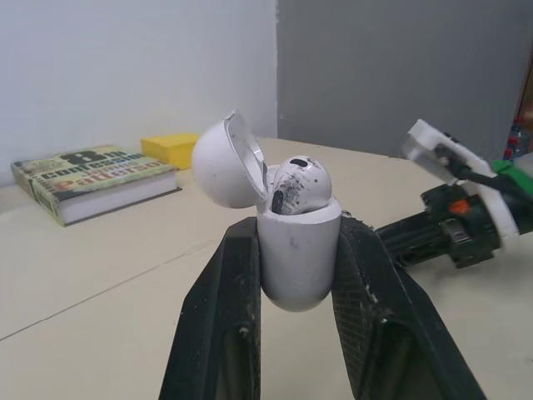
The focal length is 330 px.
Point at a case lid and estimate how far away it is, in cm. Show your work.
Location: (226, 161)
Edges: (209, 128), (250, 206)
Size in pixels = sqrt((250 - 209)**2 + (206 - 128)**2) = 88 px
Actual size ~ 2.0 cm
Distance = focal length * actual size / size in pixels = 330 * 2.0 / 88 = 7.5 cm
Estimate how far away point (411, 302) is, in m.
0.061
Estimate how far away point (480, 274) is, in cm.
26.1
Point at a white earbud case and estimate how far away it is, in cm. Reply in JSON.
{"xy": [296, 254], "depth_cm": 7.4}
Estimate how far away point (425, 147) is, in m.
0.224
